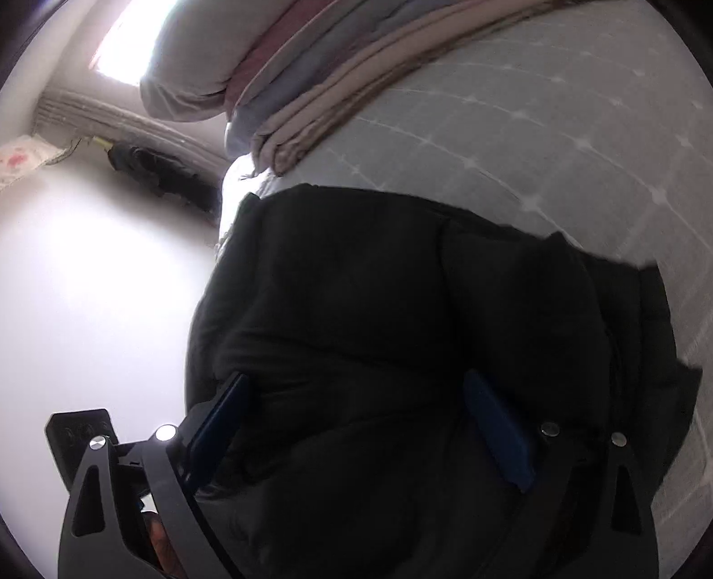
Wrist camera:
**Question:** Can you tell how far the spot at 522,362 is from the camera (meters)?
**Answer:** Estimated at 0.086 meters.

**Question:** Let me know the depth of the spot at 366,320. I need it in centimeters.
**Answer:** Its depth is about 12.1 centimeters.

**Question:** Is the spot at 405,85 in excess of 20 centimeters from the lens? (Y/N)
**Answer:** Y

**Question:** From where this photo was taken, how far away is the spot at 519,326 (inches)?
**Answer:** The depth is 3.5 inches.

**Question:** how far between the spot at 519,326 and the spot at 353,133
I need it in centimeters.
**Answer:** Approximately 37.7 centimeters.

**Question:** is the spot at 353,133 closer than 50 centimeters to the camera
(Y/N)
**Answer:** Y

